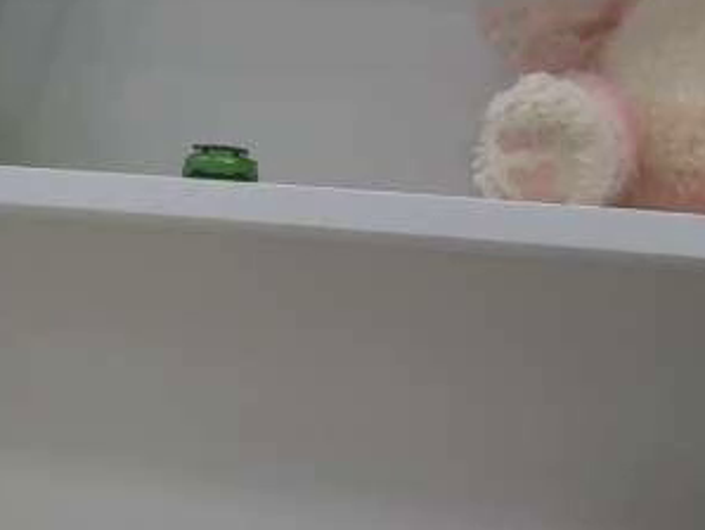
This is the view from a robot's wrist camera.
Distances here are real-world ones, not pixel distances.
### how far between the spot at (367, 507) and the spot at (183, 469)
14.2 cm

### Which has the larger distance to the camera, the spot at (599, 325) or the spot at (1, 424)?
the spot at (1, 424)

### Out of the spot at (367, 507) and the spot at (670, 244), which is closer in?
the spot at (670, 244)

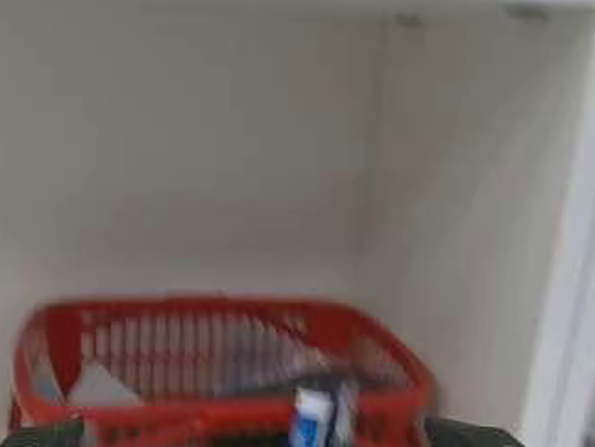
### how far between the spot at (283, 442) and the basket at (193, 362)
19.0 cm

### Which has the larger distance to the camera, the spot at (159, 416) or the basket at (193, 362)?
the basket at (193, 362)

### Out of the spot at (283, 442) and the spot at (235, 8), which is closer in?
the spot at (283, 442)

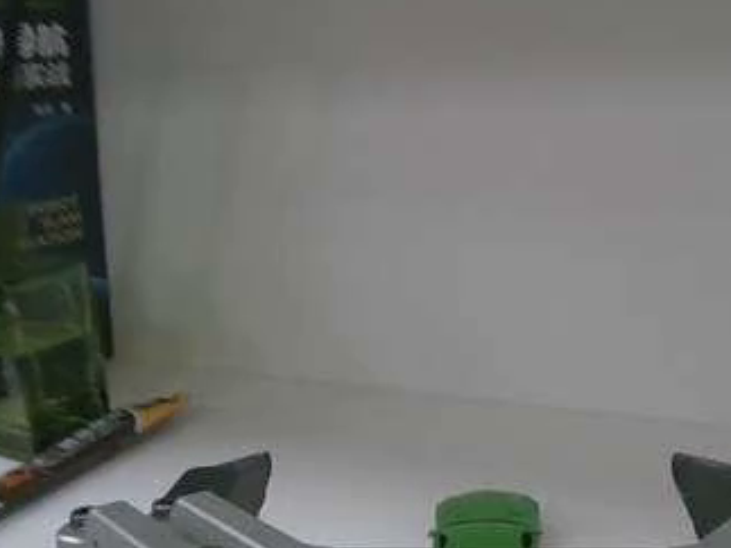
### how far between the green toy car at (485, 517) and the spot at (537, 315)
15.1 cm

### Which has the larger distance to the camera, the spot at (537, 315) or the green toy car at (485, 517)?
the spot at (537, 315)

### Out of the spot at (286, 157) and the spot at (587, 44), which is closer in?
the spot at (587, 44)

